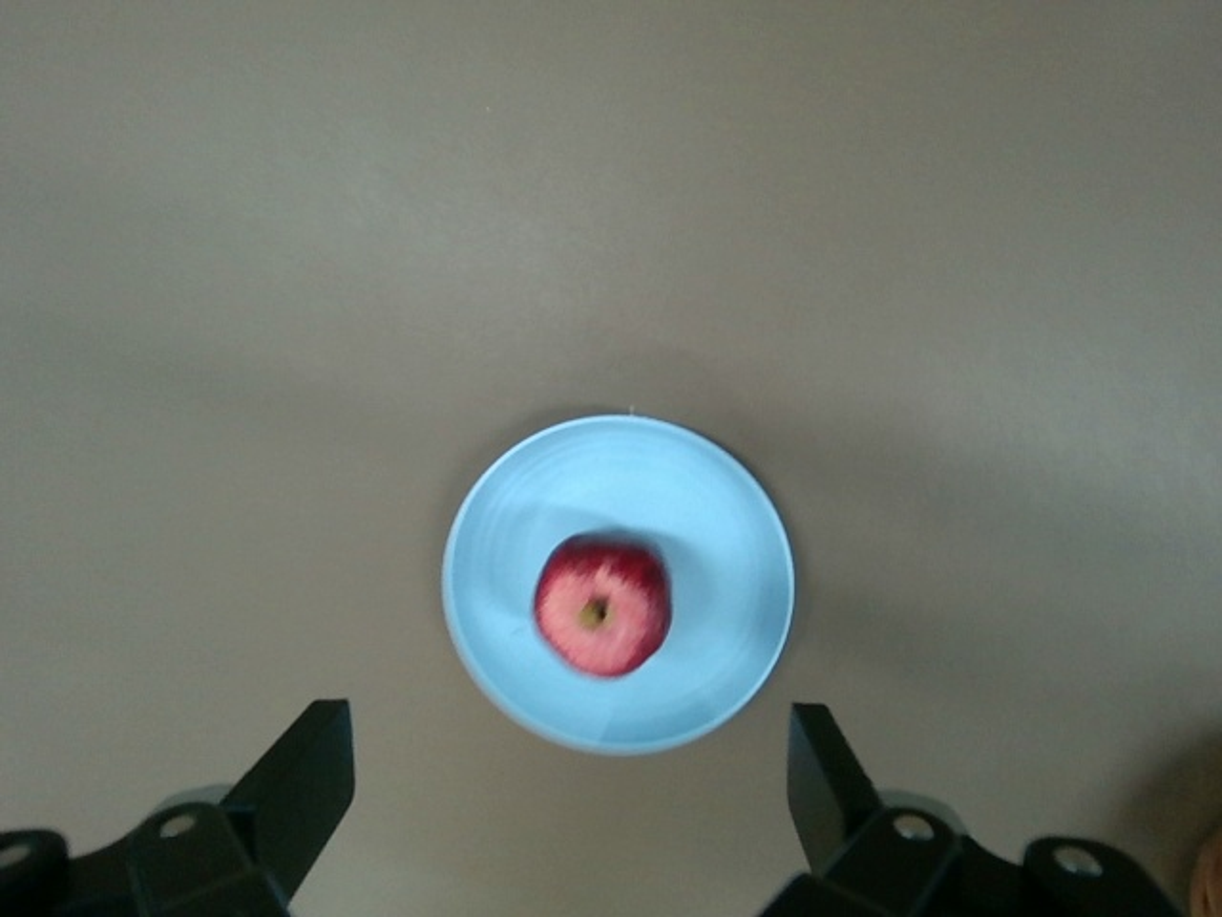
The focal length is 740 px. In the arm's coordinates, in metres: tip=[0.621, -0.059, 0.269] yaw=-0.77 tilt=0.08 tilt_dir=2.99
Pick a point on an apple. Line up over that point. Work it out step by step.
Apple: pixel (604, 583)
Spot straight below the gripper: (629, 512)
Gap right in the picture ≈ -0.009 m
Gap up in the picture ≈ -0.019 m
Picture right, in the arm's axes = (cos(yaw), sin(yaw)) = (cos(-0.77), sin(-0.77)) = (0.718, -0.696)
Picture up, in the arm's axes = (-sin(yaw), cos(yaw)) = (0.696, 0.718)
Move = gap right × picture right + gap up × picture up = -0.009 × (0.718, -0.696) + (-0.019) × (0.696, 0.718) = (-0.020, -0.007) m
Target = tip + move = (0.621, -0.059) + (-0.020, -0.007) = (0.601, -0.066) m
Distance to move = √((-0.020)² + (-0.007)²) = 0.021 m
Lined up to begin with (within 0.02 m)? 0.021 ≥ 0.02, so no
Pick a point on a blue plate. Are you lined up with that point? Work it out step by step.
Blue plate: pixel (642, 476)
Spot straight below the gripper: (629, 512)
Gap right in the picture ≈ 0.007 m
Gap up in the picture ≈ 0.021 m
Picture right, in the arm's axes = (cos(yaw), sin(yaw)) = (cos(-0.77), sin(-0.77)) = (0.718, -0.696)
Picture up, in the arm's axes = (-sin(yaw), cos(yaw)) = (0.696, 0.718)
Move = gap right × picture right + gap up × picture up = 0.007 × (0.718, -0.696) + 0.021 × (0.696, 0.718) = (0.020, 0.010) m
Target = tip + move = (0.621, -0.059) + (0.020, 0.010) = (0.641, -0.049) m
Distance to move = √(0.020² + 0.010²) = 0.022 m
Lined up (within 0.02 m)? 0.022 ≥ 0.02, so no
